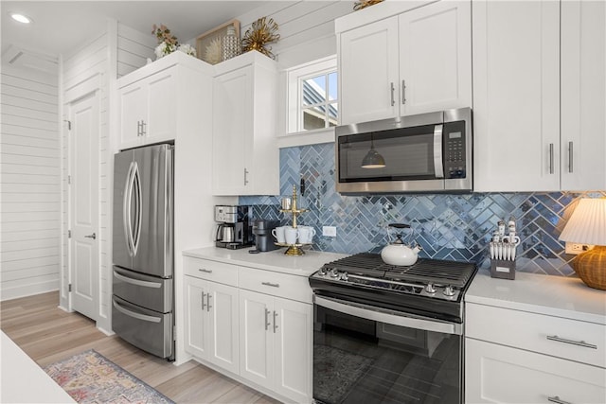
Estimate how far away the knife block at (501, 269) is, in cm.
170.5
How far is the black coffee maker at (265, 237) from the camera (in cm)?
261.5
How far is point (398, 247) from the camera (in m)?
1.854
